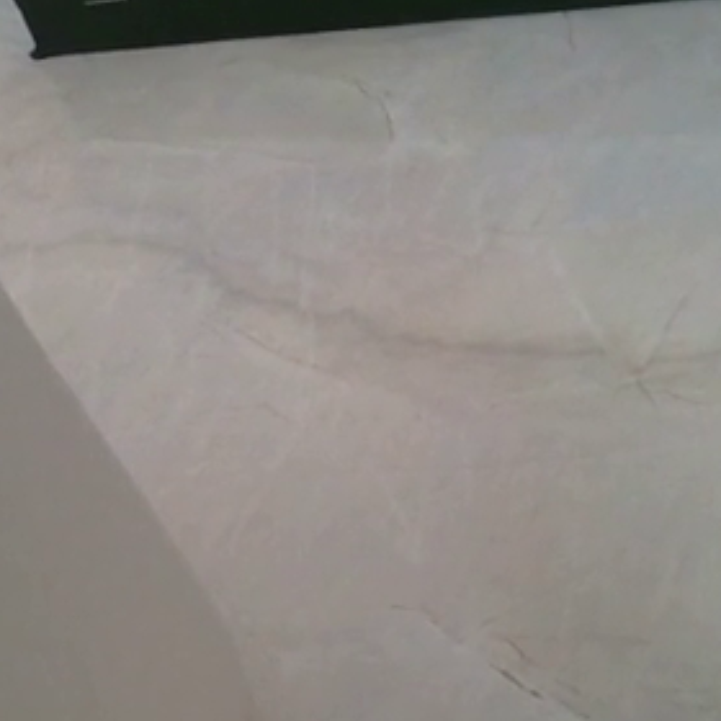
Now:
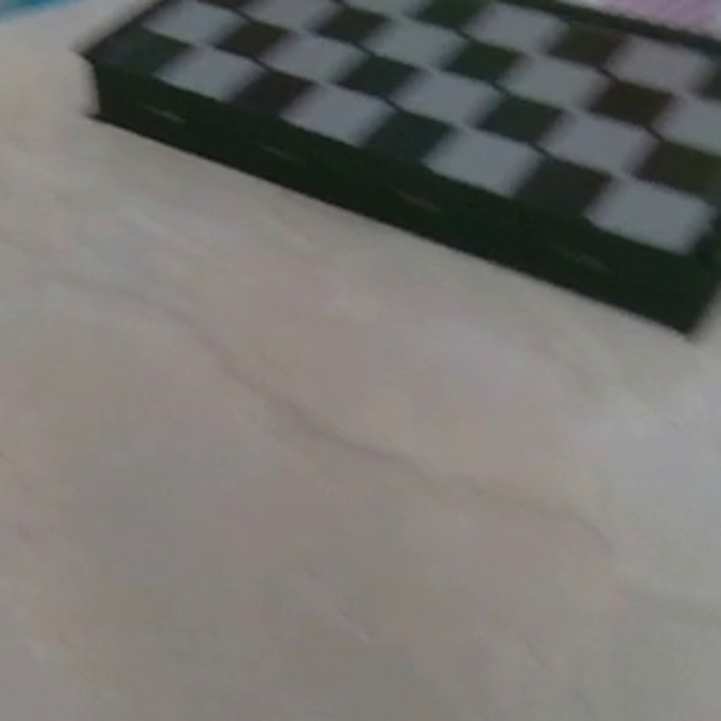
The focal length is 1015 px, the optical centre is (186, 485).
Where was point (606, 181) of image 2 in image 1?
out of view
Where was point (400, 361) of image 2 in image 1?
[528, 190]
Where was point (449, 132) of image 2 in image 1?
out of view
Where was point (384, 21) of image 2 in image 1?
out of view
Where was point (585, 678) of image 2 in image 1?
out of view
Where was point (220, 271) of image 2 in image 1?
[216, 166]
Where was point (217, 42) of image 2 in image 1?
out of view
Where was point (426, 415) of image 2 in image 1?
[597, 258]
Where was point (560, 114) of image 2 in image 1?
out of view
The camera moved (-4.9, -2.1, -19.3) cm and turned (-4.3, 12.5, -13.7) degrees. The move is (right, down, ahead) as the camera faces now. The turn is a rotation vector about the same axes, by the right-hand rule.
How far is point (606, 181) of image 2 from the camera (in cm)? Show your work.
Same point in image 1: out of view, so can't triangulate
Estimated depth ≈ 45.8 cm
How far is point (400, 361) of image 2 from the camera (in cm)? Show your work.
Same point in image 1: (528, 190)
Lens distortion: small
With the camera's turn undone = (528, 190) rotated by (4.3, -12.5, 13.7) degrees = (367, 186)
Parallax in y = 186 − 361 = -175 px
Pixels from centre = 186 − 485 = -299 px
Depth = (focal length × move down − pixels from centre × move ahead) / parallax = (1015 × (-2.1) − (-299) × (-19.3)) / (-175) = (-2131.5 − 5770.7) / (-175) = -7902.2 / (-175) = 45.2 cm
